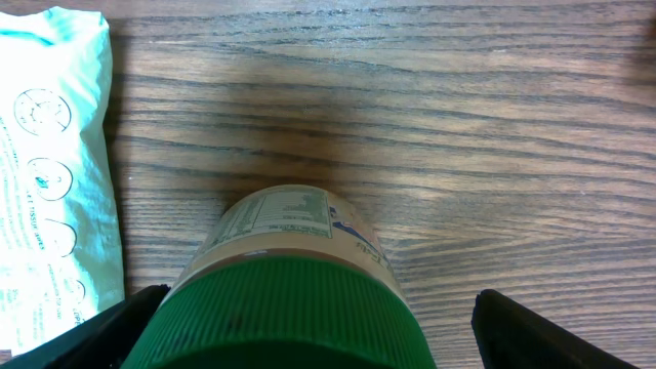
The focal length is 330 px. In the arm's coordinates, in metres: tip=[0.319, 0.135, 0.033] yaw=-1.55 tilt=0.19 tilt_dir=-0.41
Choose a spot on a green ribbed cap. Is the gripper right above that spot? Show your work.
Green ribbed cap: at (279, 312)
Going straight down, the gripper lands at: (317, 244)
Offset right in the image ≈ -0.010 m
Offset up in the image ≈ 0.024 m (as if seen from straight overhead; perspective puts the point's pixel below the landing spot)
Image right, in the arm's axes = (cos(yaw), sin(yaw)) = (cos(-1.55), sin(-1.55)) = (0.021, -1.000)
Image up, in the arm's axes = (-sin(yaw), cos(yaw)) = (1.000, 0.021)
Move = offset right × image right + offset up × image up = -0.010 × (0.021, -1.000) + 0.024 × (1.000, 0.021) = (0.024, 0.011) m
Goal = tip + move = (0.319, 0.135) + (0.024, 0.011) = (0.343, 0.146) m
Length of the move = √(0.024² + 0.011²) = 0.026 m
Lined up (within 0.02 m)? 0.026 ≥ 0.02, so no
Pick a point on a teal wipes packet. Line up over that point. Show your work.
Teal wipes packet: at (59, 240)
Going straight down, the gripper lands at: (317, 244)
Offset right in the image ≈ -0.081 m
Offset up in the image ≈ 0.016 m
Image right, in the arm's axes = (cos(yaw), sin(yaw)) = (cos(-1.55), sin(-1.55)) = (0.021, -1.000)
Image up, in the arm's axes = (-sin(yaw), cos(yaw)) = (1.000, 0.021)
Move = offset right × image right + offset up × image up = -0.081 × (0.021, -1.000) + 0.016 × (1.000, 0.021) = (0.014, 0.081) m
Goal = tip + move = (0.319, 0.135) + (0.014, 0.081) = (0.333, 0.216) m
Length of the move = √(0.014² + 0.081²) = 0.082 m
Lined up already (within 0.02 m)? 0.082 ≥ 0.02, so no
